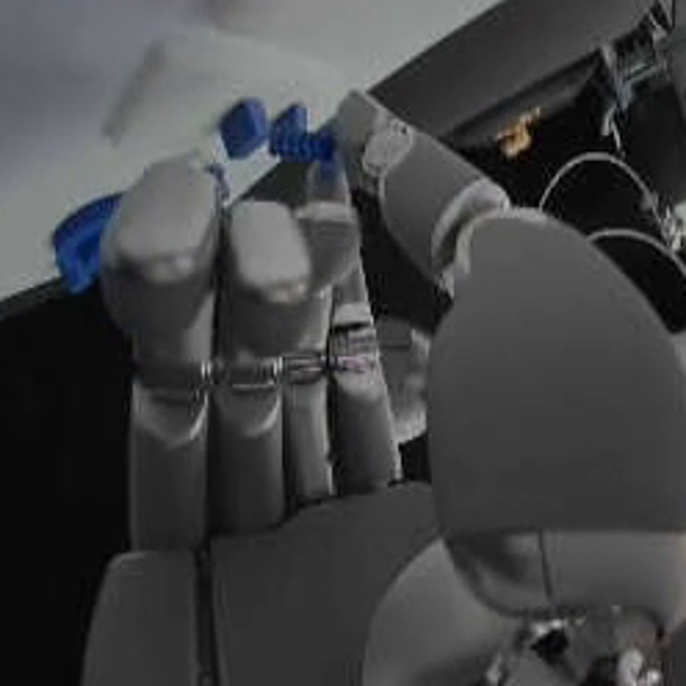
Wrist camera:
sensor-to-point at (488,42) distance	24.4 centimeters
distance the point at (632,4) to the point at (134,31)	46.5 centimeters
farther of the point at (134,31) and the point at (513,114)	the point at (513,114)
